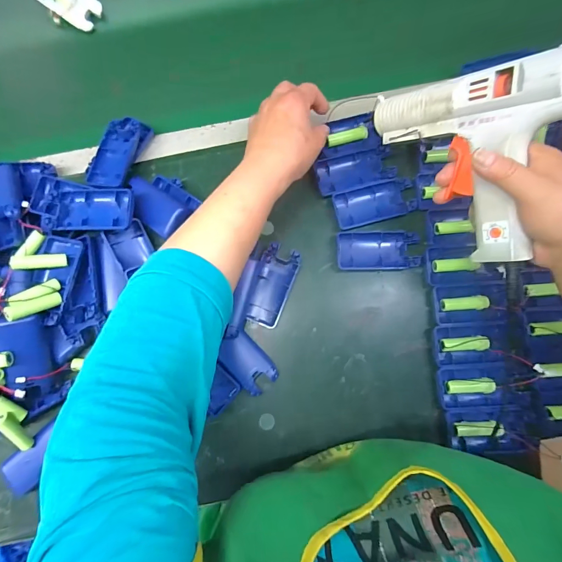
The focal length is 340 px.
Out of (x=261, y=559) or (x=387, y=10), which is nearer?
(x=261, y=559)

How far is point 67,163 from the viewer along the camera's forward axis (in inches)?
17.29

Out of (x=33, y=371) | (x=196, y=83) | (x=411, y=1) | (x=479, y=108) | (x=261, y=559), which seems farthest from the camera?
(x=196, y=83)

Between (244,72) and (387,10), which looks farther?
(244,72)

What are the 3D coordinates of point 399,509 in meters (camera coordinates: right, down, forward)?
(0.085, 0.164, 0.250)

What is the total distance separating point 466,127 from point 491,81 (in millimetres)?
37

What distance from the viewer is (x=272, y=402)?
390 mm

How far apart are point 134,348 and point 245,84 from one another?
0.516 metres

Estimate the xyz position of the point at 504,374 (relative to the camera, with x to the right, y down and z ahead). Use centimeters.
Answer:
(24.4, 10.3, 38.8)

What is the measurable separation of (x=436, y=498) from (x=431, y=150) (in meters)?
0.368

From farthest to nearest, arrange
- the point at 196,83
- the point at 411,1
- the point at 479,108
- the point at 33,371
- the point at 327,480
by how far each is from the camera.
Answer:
the point at 196,83 → the point at 411,1 → the point at 33,371 → the point at 479,108 → the point at 327,480

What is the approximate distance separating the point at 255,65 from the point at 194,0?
0.397 ft

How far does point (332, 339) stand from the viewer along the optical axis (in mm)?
401

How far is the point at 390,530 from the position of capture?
238mm

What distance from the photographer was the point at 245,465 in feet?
1.223

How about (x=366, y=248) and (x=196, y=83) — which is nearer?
(x=366, y=248)

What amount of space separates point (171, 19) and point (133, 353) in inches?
20.87

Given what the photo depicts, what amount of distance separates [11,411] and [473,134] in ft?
1.714

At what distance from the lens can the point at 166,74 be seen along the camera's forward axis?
0.545 meters

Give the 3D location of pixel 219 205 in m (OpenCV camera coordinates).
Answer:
(-0.052, -0.063, 0.286)

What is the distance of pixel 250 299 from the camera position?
1.281 feet

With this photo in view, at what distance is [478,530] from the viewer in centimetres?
22.3

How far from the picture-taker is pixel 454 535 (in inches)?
8.85
